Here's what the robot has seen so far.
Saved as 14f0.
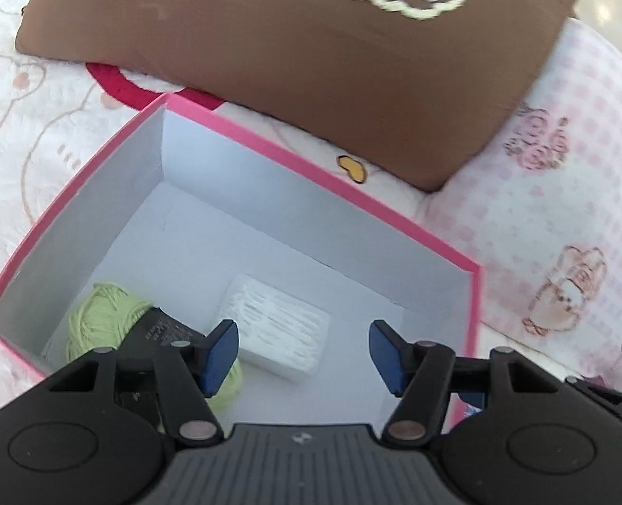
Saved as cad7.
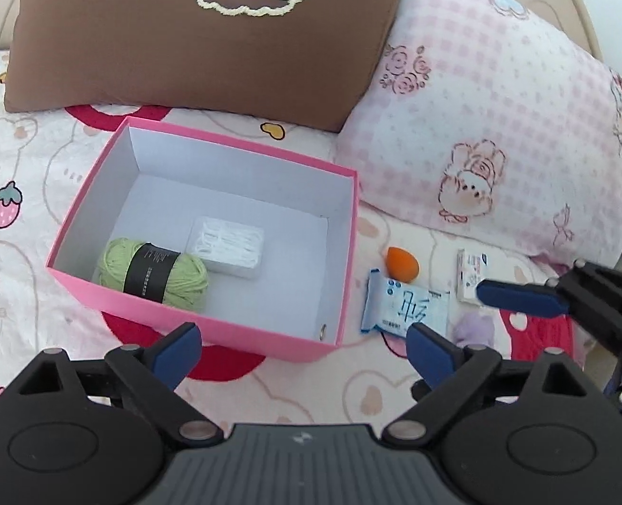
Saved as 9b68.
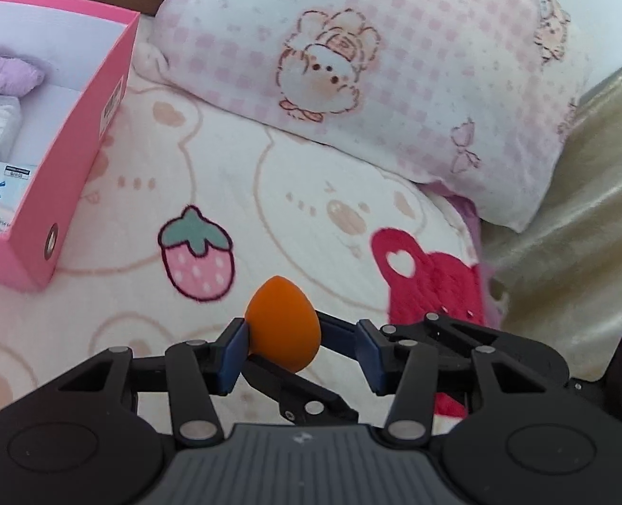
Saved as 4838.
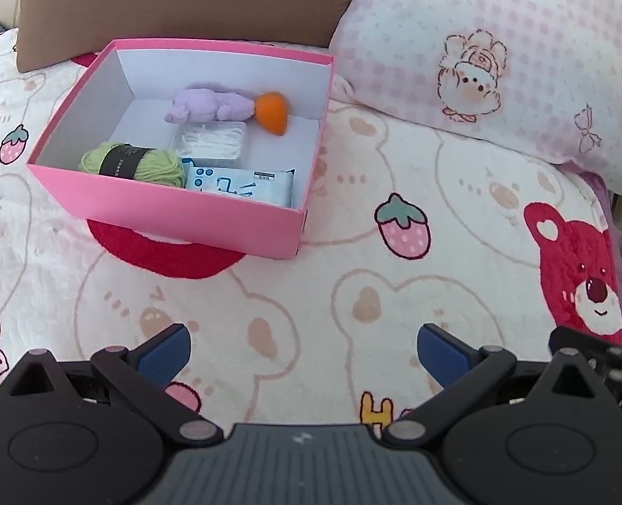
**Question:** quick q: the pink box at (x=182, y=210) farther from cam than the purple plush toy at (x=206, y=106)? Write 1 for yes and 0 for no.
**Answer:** 0

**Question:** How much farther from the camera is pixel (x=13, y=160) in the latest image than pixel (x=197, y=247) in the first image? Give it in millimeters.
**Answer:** 77 mm.

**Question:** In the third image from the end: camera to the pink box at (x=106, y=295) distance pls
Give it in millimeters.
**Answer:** Roughly 286 mm.

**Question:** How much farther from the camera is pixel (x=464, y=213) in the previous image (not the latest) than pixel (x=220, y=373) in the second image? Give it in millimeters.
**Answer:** 105 mm.

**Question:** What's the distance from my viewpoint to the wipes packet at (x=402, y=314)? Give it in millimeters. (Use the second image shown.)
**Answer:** Roughly 434 mm.

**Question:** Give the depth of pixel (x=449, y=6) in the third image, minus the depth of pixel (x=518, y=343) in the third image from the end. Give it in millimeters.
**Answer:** -141 mm.

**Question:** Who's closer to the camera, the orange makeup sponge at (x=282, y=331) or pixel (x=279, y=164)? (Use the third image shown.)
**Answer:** The orange makeup sponge at (x=282, y=331).

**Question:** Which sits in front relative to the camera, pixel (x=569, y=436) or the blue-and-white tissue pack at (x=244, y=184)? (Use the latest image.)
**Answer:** Pixel (x=569, y=436).

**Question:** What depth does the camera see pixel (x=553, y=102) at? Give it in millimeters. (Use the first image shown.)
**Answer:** Roughly 296 mm.

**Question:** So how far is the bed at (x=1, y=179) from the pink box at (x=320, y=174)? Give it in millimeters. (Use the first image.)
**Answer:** Roughly 312 mm.

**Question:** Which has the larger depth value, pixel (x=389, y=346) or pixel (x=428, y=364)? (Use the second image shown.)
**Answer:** Pixel (x=389, y=346).

